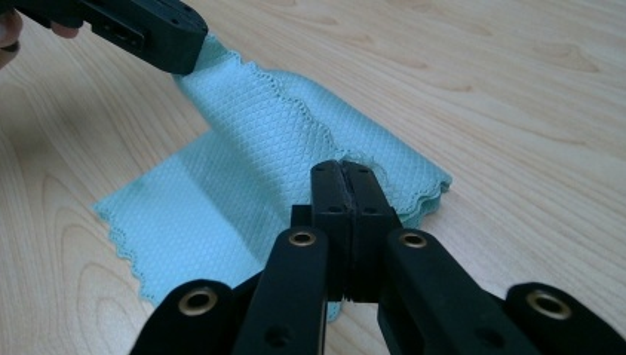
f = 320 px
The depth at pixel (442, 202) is 15.6 centimeters.
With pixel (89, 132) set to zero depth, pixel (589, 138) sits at -4.4 centimeters.
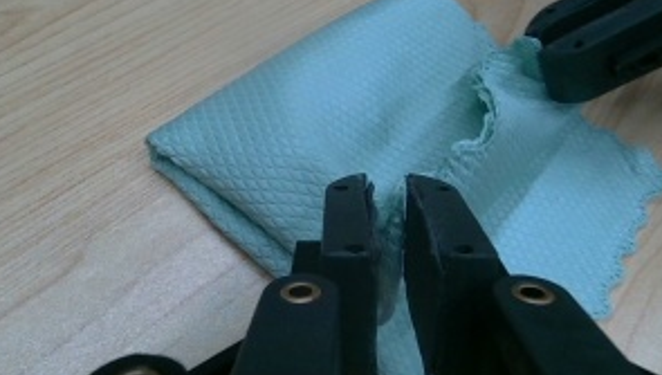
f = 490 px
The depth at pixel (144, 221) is 13.6 centimeters.
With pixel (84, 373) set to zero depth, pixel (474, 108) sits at 5.0 centimeters.
